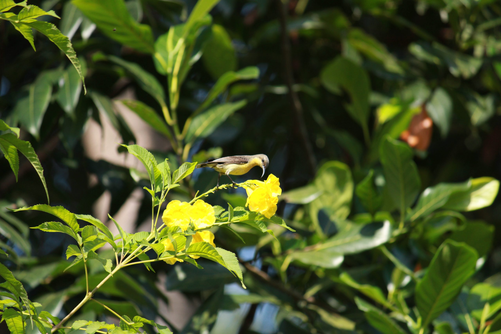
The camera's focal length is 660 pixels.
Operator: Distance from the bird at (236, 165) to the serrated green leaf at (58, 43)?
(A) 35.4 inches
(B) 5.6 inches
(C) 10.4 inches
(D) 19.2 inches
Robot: (C) 10.4 inches
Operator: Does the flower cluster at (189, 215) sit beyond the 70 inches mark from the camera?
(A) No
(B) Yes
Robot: (A) No
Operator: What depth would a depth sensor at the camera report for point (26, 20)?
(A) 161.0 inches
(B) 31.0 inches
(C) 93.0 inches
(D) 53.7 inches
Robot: (B) 31.0 inches
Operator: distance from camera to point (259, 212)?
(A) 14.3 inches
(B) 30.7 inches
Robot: (B) 30.7 inches
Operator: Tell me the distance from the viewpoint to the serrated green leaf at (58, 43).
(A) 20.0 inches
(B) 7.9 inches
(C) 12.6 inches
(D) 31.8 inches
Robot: (D) 31.8 inches
